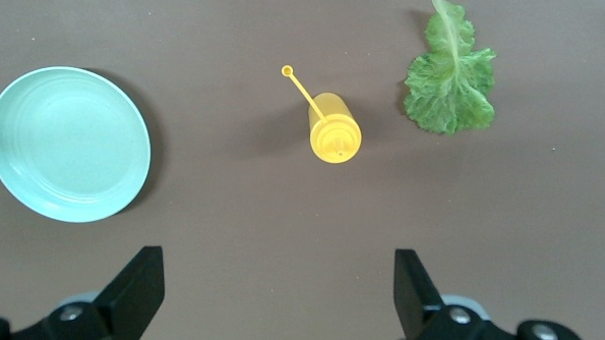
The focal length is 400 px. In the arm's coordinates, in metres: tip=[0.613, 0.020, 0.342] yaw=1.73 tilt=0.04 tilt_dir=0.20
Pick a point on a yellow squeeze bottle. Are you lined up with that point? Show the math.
Yellow squeeze bottle: pixel (337, 137)
Spot straight below the gripper: (296, 118)
Gap right in the picture ≈ 0.039 m
Gap up in the picture ≈ 0.008 m (as if seen from straight overhead; perspective puts the point's pixel below the landing spot)
Picture right, in the arm's axes = (cos(yaw), sin(yaw)) = (cos(1.73), sin(1.73)) = (-0.159, 0.987)
Picture up, in the arm's axes = (-sin(yaw), cos(yaw)) = (-0.987, -0.159)
Move = gap right · picture right + gap up · picture up = 0.039 · (-0.159, 0.987) + 0.008 · (-0.987, -0.159) = (-0.014, 0.037) m
Target = tip + move = (0.613, 0.020) + (-0.014, 0.037) = (0.599, 0.057) m
Length of the move = √((-0.014)² + 0.037²) = 0.040 m
Lined up (within 0.02 m)? 0.040 ≥ 0.02, so no
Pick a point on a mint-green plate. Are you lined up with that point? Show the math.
Mint-green plate: pixel (69, 140)
Spot straight below the gripper: (296, 118)
Gap right in the picture ≈ -0.292 m
Gap up in the picture ≈ -0.026 m
Picture right, in the arm's axes = (cos(yaw), sin(yaw)) = (cos(1.73), sin(1.73)) = (-0.159, 0.987)
Picture up, in the arm's axes = (-sin(yaw), cos(yaw)) = (-0.987, -0.159)
Move = gap right · picture right + gap up · picture up = -0.292 · (-0.159, 0.987) + (-0.026) · (-0.987, -0.159) = (0.072, -0.284) m
Target = tip + move = (0.613, 0.020) + (0.072, -0.284) = (0.685, -0.264) m
Length of the move = √(0.072² + (-0.284)²) = 0.293 m
Lined up (within 0.02 m)? 0.293 ≥ 0.02, so no
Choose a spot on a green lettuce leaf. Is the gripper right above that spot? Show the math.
Green lettuce leaf: pixel (449, 81)
Spot straight below the gripper: (296, 118)
Gap right in the picture ≈ 0.187 m
Gap up in the picture ≈ 0.047 m
Picture right, in the arm's axes = (cos(yaw), sin(yaw)) = (cos(1.73), sin(1.73)) = (-0.159, 0.987)
Picture up, in the arm's axes = (-sin(yaw), cos(yaw)) = (-0.987, -0.159)
Move = gap right · picture right + gap up · picture up = 0.187 · (-0.159, 0.987) + 0.047 · (-0.987, -0.159) = (-0.076, 0.177) m
Target = tip + move = (0.613, 0.020) + (-0.076, 0.177) = (0.537, 0.197) m
Length of the move = √((-0.076)² + 0.177²) = 0.193 m
Lined up (within 0.02 m)? 0.193 ≥ 0.02, so no
